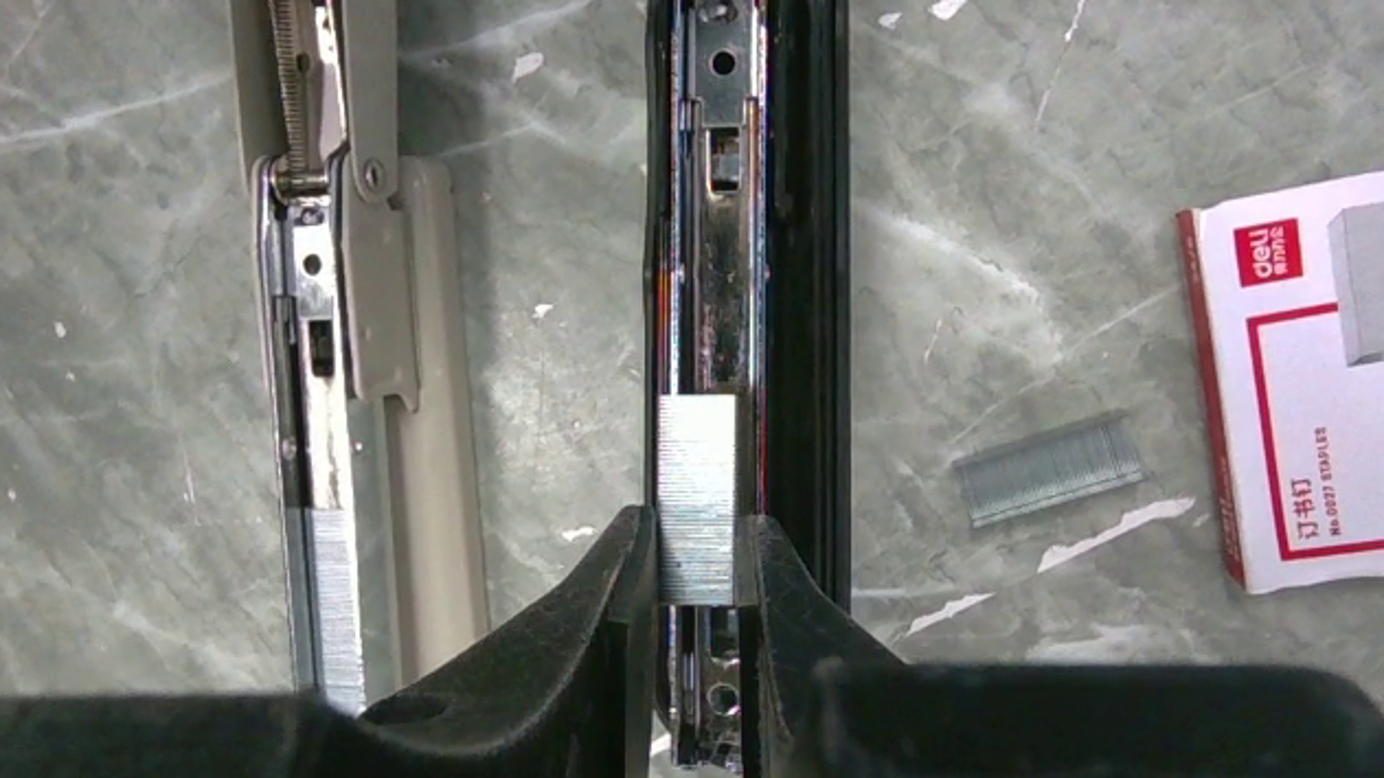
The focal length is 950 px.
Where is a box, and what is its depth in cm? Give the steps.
Position in the image: (1321, 264)
Opposite edges: (1311, 186), (1366, 575)
Apparent size = sqrt((1366 - 1311)**2 + (575 - 186)**2) = 393 px
Physical size ~ 6.6 cm
Depth = focal length * physical size / apparent size = 950 * 6.6 / 393 = 16.0 cm
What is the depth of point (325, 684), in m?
0.186
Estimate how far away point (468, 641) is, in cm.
20.6
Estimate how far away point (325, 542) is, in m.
0.182
